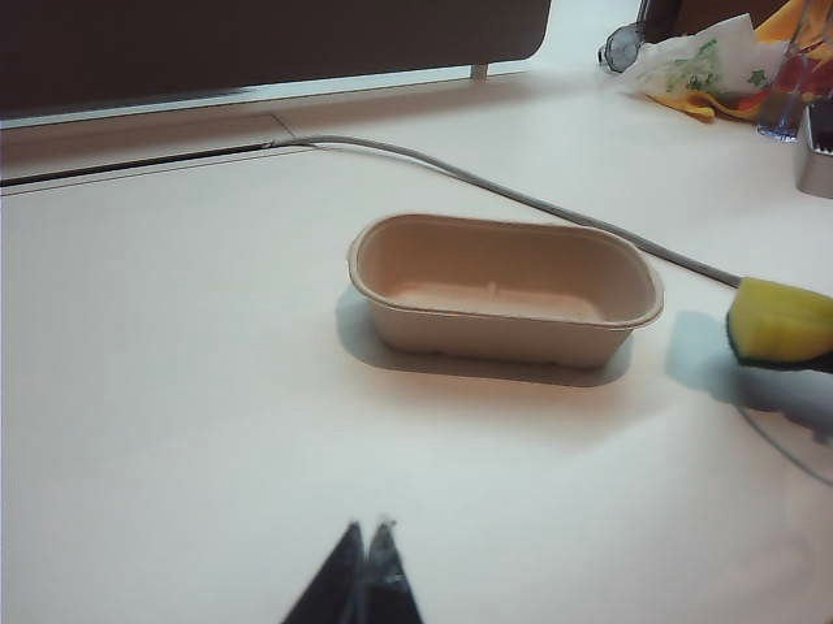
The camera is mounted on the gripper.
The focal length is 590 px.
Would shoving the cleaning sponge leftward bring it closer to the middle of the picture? yes
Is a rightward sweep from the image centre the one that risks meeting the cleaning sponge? yes
